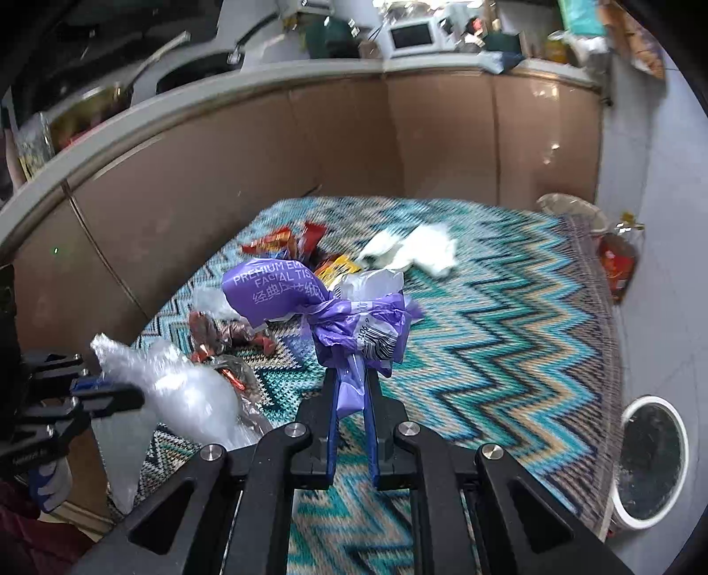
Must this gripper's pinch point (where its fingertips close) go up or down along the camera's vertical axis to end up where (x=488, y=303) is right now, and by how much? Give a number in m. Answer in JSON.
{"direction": "up", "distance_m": 0.040}

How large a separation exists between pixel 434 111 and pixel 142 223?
108.9cm

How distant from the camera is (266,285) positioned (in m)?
0.108

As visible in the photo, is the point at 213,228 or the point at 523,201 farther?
the point at 523,201

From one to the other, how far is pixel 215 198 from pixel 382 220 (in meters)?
0.358

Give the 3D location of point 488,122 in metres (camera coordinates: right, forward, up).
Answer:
(0.544, 0.776, 0.724)

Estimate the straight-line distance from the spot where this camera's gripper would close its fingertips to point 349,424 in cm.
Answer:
7.9

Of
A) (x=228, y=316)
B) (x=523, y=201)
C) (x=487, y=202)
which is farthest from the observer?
(x=487, y=202)

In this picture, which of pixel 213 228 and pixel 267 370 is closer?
pixel 267 370

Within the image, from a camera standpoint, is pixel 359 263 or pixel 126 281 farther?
pixel 126 281

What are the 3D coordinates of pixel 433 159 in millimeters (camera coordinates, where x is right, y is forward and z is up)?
(369, 1033, 652)

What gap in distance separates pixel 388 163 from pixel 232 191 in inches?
29.68

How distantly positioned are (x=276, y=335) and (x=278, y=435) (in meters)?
0.208

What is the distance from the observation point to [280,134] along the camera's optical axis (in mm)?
568

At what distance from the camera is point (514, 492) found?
0.164 ft

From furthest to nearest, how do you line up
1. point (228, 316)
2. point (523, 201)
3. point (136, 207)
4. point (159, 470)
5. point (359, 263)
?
point (523, 201), point (136, 207), point (359, 263), point (228, 316), point (159, 470)

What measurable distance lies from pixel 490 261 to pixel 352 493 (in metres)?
0.271

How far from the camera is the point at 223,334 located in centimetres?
26.0

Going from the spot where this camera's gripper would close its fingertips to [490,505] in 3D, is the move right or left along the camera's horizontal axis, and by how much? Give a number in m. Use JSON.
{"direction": "right", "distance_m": 0.034}

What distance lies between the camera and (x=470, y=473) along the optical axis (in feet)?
0.197

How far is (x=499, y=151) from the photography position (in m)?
0.839

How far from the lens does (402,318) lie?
0.120 m

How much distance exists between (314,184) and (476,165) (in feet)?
2.358

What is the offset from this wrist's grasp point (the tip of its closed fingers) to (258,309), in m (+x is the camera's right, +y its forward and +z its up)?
(-0.040, -0.017, 0.036)

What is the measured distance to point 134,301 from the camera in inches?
15.47

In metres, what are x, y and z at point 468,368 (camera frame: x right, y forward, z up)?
(0.095, 0.198, -0.048)

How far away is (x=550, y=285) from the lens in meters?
0.230
